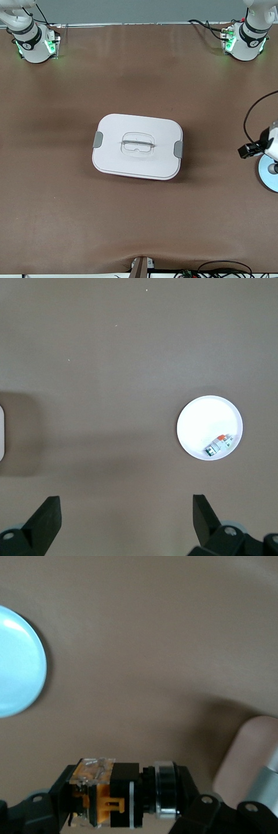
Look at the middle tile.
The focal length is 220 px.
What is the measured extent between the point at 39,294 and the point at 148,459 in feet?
1.861

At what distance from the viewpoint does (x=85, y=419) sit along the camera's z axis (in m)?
0.662

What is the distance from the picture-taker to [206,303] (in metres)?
0.617

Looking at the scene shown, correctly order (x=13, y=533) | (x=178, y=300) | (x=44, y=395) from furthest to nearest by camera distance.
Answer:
(x=44, y=395) → (x=178, y=300) → (x=13, y=533)

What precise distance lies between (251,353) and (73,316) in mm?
515

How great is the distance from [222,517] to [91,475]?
41.4cm

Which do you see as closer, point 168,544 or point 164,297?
point 164,297

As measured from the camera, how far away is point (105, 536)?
68.9cm

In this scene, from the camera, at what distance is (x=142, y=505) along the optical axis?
0.675m

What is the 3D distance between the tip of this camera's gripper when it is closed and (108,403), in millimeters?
507

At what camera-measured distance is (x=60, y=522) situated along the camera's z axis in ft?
0.491

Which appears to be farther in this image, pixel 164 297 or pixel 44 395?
pixel 44 395

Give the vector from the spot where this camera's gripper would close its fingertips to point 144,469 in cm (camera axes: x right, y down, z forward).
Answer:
(2.5, 9.5, 50.2)

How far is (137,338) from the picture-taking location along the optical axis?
0.635 metres

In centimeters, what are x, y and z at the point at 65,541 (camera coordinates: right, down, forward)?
(-22.9, 38.9, 69.6)

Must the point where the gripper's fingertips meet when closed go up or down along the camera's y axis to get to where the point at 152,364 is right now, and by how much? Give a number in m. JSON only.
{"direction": "up", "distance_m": 0.210}

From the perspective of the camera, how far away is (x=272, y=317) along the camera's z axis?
2.007 feet

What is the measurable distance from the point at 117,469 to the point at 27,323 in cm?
49.8

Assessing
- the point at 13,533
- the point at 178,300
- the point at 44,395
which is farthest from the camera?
the point at 44,395

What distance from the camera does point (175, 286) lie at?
0.617 metres

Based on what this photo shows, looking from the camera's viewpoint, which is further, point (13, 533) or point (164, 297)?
point (164, 297)

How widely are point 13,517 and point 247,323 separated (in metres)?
0.903

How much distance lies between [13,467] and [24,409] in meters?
0.183

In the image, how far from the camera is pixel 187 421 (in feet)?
2.102

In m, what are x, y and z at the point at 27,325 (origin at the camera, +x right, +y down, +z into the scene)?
(-0.323, -0.265, 0.646)

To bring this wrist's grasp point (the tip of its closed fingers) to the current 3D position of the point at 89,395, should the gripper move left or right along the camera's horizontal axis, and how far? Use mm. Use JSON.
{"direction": "left", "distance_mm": 135}

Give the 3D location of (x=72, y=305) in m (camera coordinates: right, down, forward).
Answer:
(-0.190, -0.317, 0.635)
